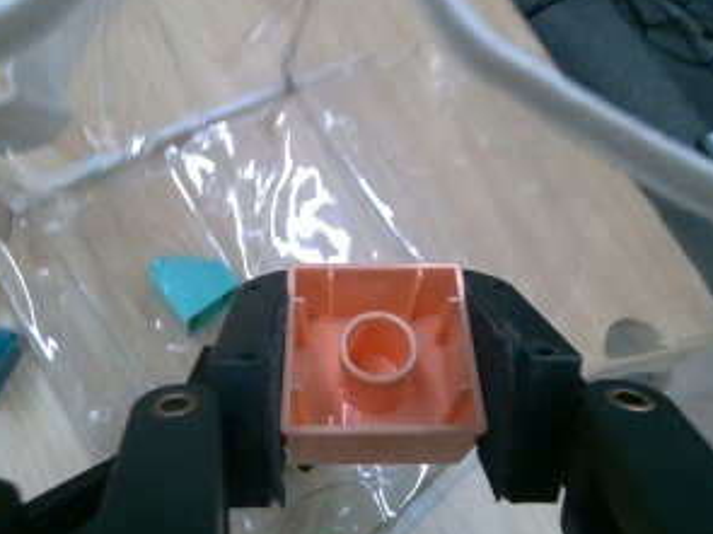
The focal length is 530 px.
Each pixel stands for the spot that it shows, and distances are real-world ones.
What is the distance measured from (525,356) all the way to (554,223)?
30.4 centimetres

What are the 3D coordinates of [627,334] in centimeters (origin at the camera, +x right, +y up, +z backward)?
(17.0, -4.3, -33.9)

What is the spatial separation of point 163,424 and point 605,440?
0.170 ft

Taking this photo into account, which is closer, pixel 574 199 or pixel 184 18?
pixel 184 18

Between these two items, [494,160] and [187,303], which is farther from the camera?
[494,160]

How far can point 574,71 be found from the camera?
1.38 meters

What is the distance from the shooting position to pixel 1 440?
21.9 centimetres

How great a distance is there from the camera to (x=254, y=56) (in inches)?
12.92

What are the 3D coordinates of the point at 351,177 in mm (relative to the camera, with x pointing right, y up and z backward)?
(-3, 54, -318)

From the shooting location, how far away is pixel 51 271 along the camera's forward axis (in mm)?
249

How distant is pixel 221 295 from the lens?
9.45 inches

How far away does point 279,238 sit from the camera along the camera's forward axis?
29.1cm

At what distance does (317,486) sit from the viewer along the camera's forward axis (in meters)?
0.25

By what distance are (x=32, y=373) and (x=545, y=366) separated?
0.24 meters

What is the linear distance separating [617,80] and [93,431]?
1.53 m

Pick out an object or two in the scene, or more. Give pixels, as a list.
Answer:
- open clear bag (300, 213)
- orange block (383, 363)

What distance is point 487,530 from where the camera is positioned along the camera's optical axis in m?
0.27
